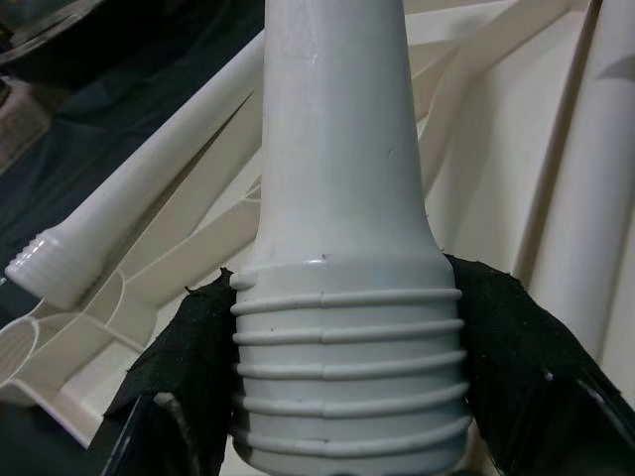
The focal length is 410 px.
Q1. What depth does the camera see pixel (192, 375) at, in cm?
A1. 6.6 centimetres, roughly.

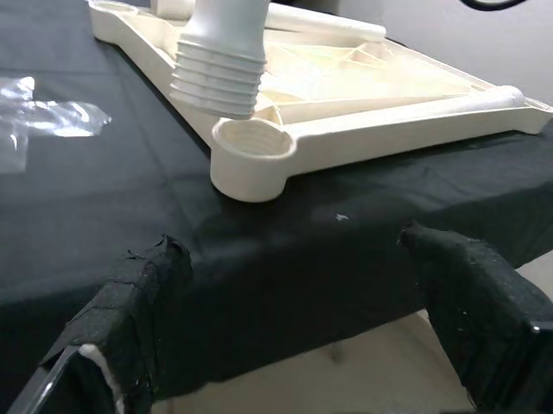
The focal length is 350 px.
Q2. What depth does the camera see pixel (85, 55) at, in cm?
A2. 34.7 centimetres, roughly.

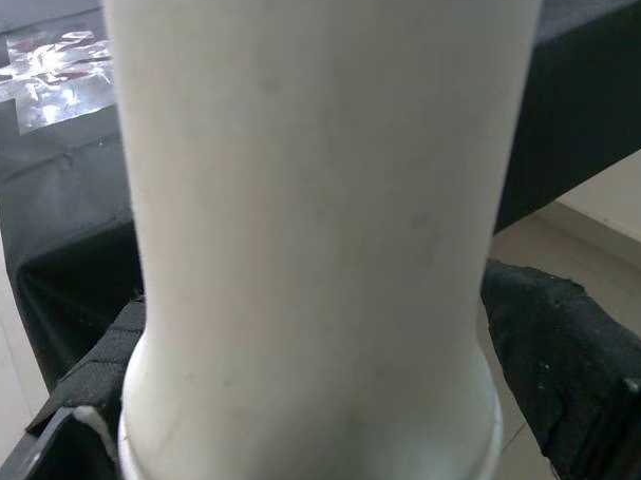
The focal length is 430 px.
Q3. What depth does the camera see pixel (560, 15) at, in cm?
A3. 26.8 centimetres, roughly.

